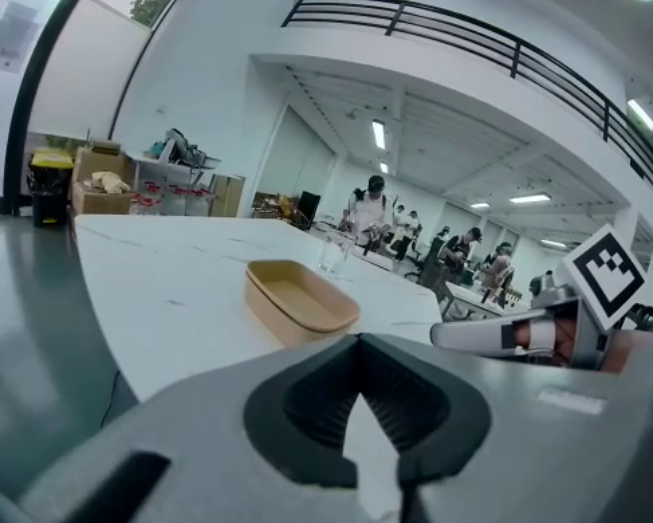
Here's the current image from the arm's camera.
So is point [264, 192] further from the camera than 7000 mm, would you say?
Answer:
No
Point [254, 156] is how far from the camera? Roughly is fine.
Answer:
The depth is 3059 mm.
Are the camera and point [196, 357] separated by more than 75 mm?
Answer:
Yes
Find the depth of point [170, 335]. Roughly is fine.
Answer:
It's roughly 186 mm from the lens.
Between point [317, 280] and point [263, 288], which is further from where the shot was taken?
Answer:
Farther: point [317, 280]
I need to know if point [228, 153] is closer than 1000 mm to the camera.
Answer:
No
